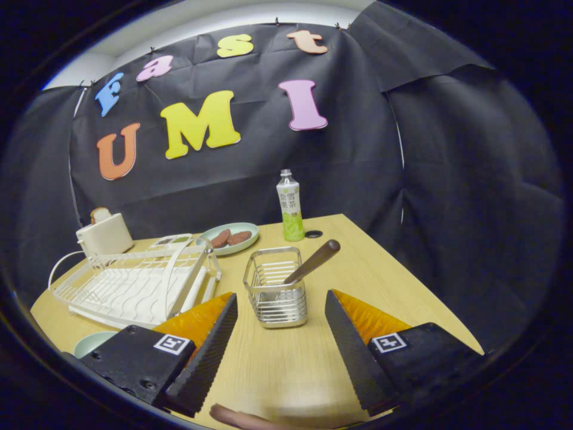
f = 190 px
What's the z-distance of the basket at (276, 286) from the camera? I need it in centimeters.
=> 19.9
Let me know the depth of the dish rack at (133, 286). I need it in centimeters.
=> 30.5
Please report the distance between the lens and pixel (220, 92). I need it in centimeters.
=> 63.0
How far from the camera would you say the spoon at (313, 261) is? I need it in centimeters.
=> 17.1
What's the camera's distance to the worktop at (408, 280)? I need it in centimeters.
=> 27.1
